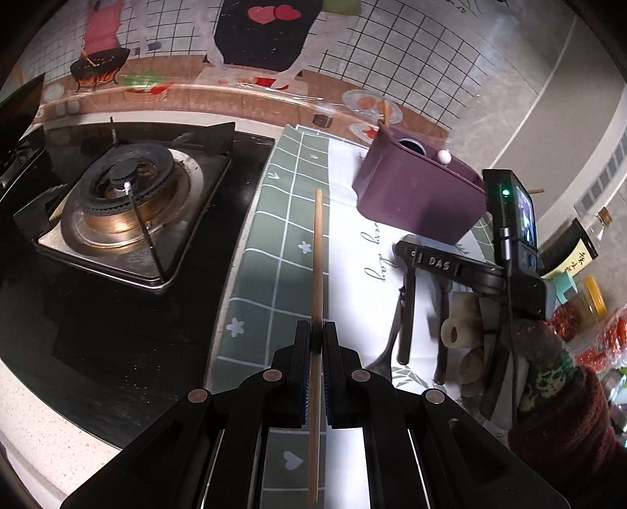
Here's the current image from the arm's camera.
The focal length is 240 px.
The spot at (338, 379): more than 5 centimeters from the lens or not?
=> Yep
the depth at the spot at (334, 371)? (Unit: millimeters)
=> 78 millimeters
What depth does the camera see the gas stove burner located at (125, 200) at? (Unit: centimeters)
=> 16.0 centimeters
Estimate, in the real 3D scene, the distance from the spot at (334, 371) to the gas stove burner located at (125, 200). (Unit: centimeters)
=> 21.5 centimeters
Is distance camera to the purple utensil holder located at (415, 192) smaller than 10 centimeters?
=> Nope
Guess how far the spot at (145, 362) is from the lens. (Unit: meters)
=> 0.129 meters
